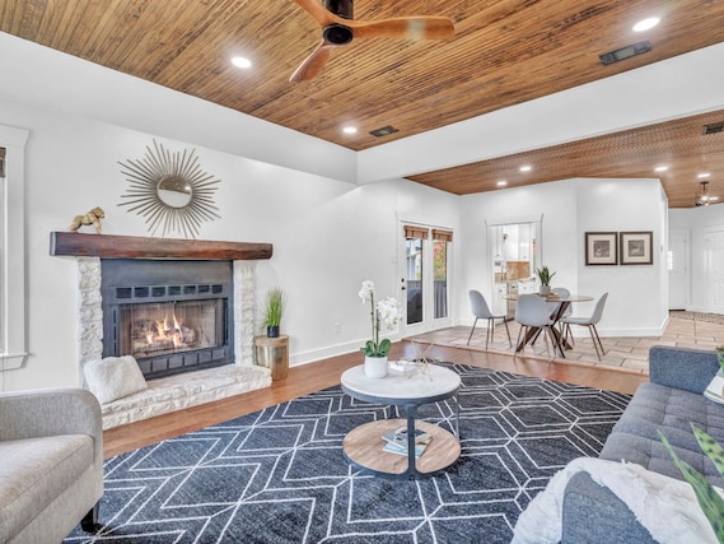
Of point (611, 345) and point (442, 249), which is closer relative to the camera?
point (611, 345)

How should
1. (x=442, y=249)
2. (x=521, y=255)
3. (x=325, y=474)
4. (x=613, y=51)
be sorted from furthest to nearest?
(x=521, y=255), (x=442, y=249), (x=613, y=51), (x=325, y=474)

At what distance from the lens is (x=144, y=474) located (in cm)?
231

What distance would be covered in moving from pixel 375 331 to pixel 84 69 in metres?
3.03

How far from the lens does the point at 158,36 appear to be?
2.75m

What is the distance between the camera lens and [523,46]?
9.31 feet

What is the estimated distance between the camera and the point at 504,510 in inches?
76.0

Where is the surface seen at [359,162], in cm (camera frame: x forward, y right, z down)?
(537, -3, -149)

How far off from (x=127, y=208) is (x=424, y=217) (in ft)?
15.1

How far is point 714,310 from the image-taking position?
30.1ft

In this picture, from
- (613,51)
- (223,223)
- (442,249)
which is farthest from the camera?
(442,249)

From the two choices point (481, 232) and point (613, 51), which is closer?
point (613, 51)

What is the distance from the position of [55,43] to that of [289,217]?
247 cm

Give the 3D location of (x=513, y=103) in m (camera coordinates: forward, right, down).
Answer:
(3.82, 1.47, -1.63)

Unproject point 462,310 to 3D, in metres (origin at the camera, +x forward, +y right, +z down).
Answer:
(7.75, 1.98, 0.75)

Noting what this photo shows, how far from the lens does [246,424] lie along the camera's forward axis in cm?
300

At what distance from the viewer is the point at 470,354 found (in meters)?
5.23

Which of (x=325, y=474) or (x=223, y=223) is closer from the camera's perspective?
(x=325, y=474)

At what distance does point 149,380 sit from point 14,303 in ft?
3.92

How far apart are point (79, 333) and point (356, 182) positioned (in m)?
3.56

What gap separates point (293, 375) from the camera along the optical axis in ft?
14.3

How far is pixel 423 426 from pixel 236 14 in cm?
298

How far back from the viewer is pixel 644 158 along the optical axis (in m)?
5.30
